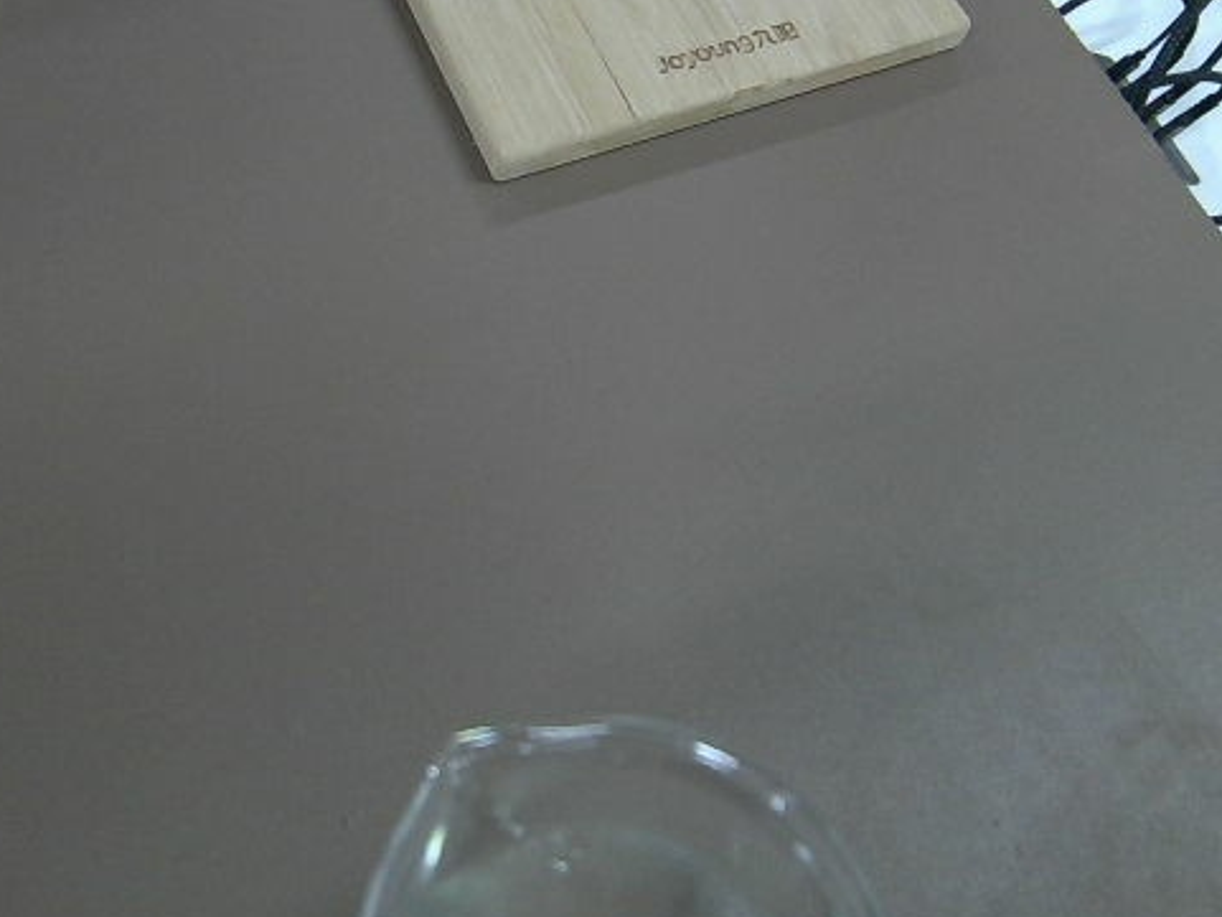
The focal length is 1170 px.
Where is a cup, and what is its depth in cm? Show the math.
Location: (748, 870)
Endpoints: (392, 835), (832, 835)
Size in the image = 832 − 392 = 440 px
Actual size ≈ 14.6 cm
Depth = focal length × actual size / size in the image = 1170 × 14.6 / 440 = 38.8 cm
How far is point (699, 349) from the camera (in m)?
0.467
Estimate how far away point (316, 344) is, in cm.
45.1
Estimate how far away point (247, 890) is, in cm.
36.5
